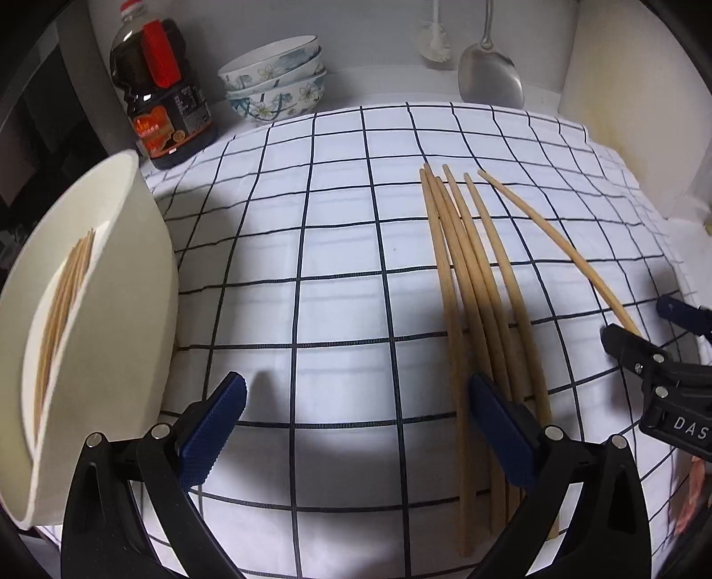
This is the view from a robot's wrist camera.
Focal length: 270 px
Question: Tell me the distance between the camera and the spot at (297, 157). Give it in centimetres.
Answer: 21 centimeters

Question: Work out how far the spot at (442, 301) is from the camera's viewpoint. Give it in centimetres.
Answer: 13 centimeters

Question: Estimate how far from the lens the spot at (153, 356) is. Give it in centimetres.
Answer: 10 centimeters

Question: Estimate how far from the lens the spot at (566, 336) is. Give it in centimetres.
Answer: 12 centimeters

